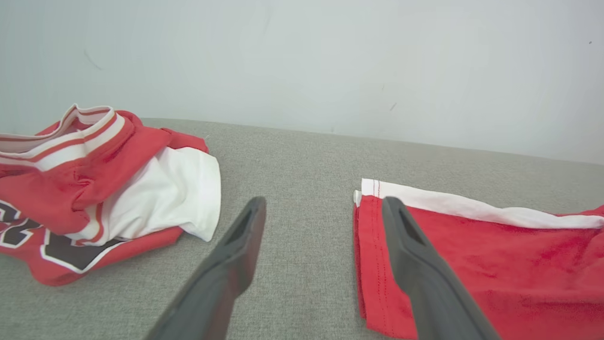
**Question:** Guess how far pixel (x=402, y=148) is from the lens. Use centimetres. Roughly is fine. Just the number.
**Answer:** 42

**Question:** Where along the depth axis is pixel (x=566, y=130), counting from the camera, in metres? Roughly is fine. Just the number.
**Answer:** 0.64

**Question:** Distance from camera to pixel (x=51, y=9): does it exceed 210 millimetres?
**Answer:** Yes.

